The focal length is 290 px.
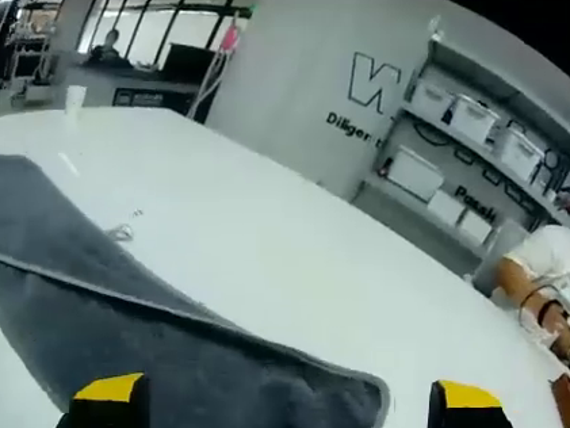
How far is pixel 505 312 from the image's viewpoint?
0.689 meters

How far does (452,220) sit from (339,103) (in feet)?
4.530

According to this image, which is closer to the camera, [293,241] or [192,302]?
[192,302]

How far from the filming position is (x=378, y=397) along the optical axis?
0.184 meters

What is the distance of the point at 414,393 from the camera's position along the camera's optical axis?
0.280m

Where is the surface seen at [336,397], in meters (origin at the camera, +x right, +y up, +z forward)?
(0.042, -0.143, 0.190)

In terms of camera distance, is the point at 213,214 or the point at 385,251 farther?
the point at 385,251

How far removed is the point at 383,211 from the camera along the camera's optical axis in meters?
2.337

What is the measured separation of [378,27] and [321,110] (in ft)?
3.235

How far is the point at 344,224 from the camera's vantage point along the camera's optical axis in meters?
0.686

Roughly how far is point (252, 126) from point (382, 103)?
4.031 ft

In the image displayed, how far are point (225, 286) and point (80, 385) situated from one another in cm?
20.7

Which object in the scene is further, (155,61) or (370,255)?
(155,61)

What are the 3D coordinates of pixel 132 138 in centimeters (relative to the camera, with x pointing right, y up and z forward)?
(-39.3, 20.8, 65.6)

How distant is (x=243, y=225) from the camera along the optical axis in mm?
479

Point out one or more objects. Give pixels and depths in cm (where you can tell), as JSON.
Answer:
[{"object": "seated person", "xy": [542, 274]}, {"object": "towel", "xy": [157, 362], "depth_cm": 19.3}]

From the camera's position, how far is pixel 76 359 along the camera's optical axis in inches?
6.25

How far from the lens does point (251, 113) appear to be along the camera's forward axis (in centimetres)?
266.2
